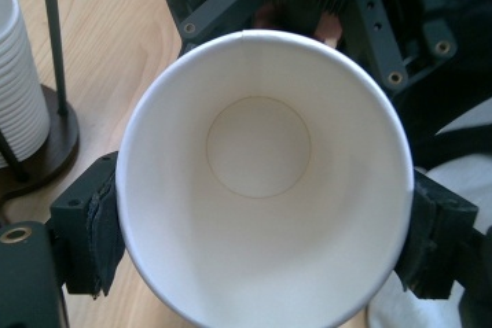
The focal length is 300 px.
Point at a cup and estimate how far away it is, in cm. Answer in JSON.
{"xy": [259, 179], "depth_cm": 12.3}
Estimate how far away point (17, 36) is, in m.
0.159
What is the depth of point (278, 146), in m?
0.115
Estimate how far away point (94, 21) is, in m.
0.330
